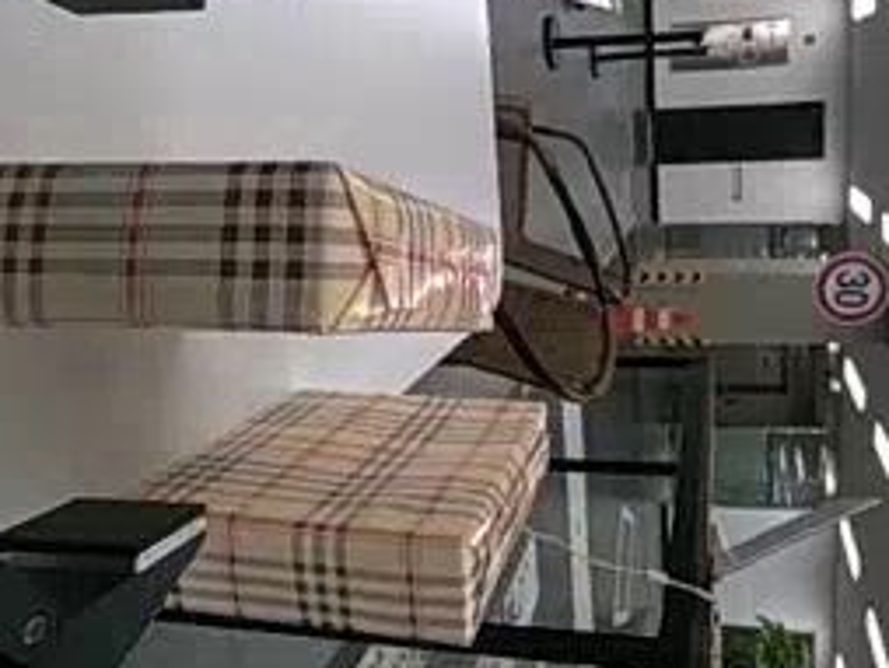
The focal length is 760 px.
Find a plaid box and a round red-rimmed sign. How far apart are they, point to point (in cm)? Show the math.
Plaid box: pixel (264, 246), depth: about 12.8 cm
Round red-rimmed sign: pixel (852, 285), depth: about 464.9 cm
Difference in the image plane: about 186.3 cm
Depth difference = 464.9 - 12.8 = 452.1 cm
Total distance = sqrt(difference in the image plane^2 + depth difference^2) = sqrt(186.3^2 + 452.1^2) = 489.0 cm
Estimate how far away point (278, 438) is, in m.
0.259
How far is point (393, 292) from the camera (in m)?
0.148
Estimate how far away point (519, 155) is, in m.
1.983
